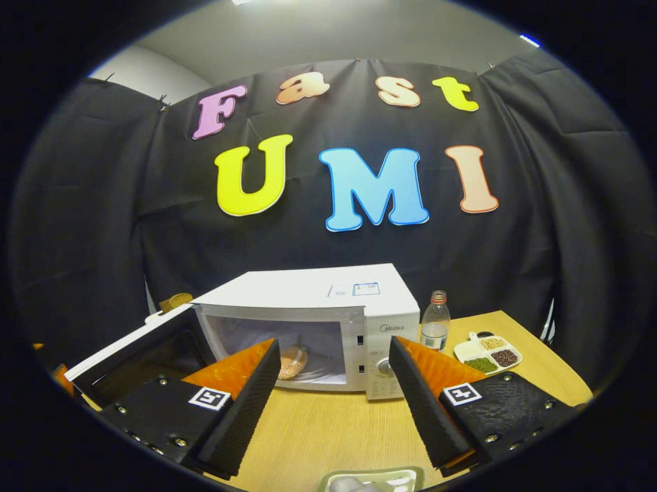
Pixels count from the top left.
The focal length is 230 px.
Pixel 285,190 is at a depth of 780mm.
Pixel 182,132 has a depth from the camera of 765mm.
The distance between the lens and pixel 399,321 is 311mm.
